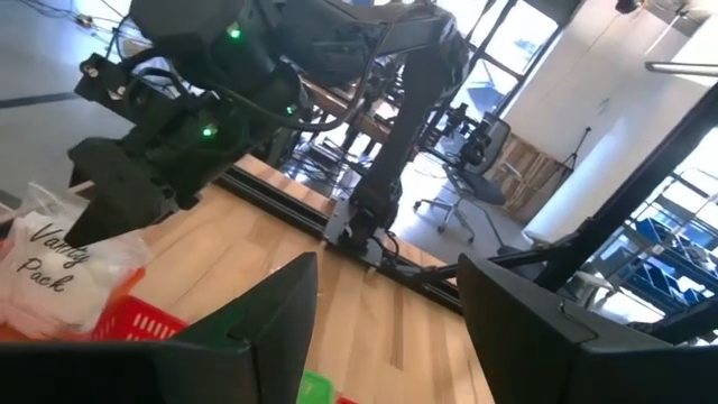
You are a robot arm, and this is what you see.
Prompt: How far is the surface at (654, 58) from the surface at (49, 332)? Use cm.
Response: 498.6

Prompt: Depth to the surface at (654, 58), please. Use cm.
Response: 369.4

Prompt: Of the two, the surface at (616, 260) and the surface at (284, 60), which is closest to the camera?
Response: surface at (284, 60)

Prompt: What's nearer the camera in this picture, the surface at (92, 271) or the surface at (80, 124)?
Response: surface at (92, 271)

Prompt: From where this photo was taken, how far away is the surface at (49, 332)? Use cm.
Response: 30.7

Prompt: How far back from the lens is the surface at (145, 319)? Use cm.
Response: 35.0

Prompt: If you measured straight from the surface at (145, 319) to the surface at (284, 60) with a ruler, what would you get? Use cm.
Response: 27.8

Prompt: The surface at (80, 124) from the surface at (616, 260), distance? Use cm.
Response: 456.6

